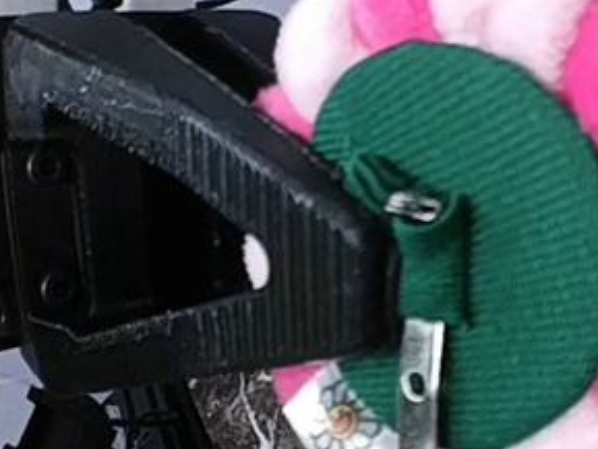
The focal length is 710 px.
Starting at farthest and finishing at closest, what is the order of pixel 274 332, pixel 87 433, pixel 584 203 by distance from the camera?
pixel 87 433, pixel 274 332, pixel 584 203

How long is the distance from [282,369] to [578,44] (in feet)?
0.16

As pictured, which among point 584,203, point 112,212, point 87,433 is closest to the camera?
point 584,203

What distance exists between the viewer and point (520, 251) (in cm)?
6.0

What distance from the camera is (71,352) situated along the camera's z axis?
0.371 ft

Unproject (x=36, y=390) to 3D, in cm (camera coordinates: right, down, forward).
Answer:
(-18.2, 10.8, 45.4)

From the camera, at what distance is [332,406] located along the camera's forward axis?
0.08 meters

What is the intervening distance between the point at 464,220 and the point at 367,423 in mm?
27

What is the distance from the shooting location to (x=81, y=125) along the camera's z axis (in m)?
0.11

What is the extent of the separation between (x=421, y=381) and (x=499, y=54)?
33mm

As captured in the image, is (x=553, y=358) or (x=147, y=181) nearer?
(x=553, y=358)

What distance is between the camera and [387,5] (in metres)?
0.07

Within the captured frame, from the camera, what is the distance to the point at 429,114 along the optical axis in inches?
2.54

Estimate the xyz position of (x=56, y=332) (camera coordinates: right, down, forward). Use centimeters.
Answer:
(-4.1, 1.7, 11.5)

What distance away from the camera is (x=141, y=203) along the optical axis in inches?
4.54

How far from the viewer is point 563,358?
0.06 metres

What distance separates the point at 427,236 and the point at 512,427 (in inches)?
0.77

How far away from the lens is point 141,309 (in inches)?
4.66

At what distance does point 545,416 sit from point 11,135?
9.4cm

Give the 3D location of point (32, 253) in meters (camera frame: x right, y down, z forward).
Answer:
(-0.046, 0.004, 0.117)

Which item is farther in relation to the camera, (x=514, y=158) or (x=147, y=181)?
(x=147, y=181)

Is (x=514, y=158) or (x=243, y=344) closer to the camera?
(x=514, y=158)
